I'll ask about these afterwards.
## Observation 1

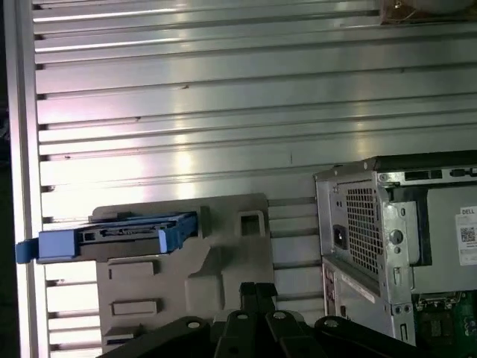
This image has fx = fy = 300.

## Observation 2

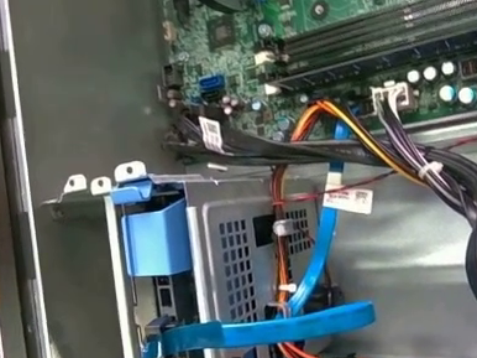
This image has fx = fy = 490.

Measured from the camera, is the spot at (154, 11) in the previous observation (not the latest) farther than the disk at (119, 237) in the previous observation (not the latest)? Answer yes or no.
Yes.
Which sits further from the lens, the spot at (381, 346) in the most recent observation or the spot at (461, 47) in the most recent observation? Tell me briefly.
The spot at (381, 346) in the most recent observation, it's more distant.
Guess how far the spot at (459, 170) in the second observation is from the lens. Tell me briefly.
Maybe 22.3 centimetres.
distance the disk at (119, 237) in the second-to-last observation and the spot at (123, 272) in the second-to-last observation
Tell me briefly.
I'd say 15.9 centimetres.
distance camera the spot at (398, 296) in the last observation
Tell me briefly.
It's roughly 30.7 centimetres from the lens.
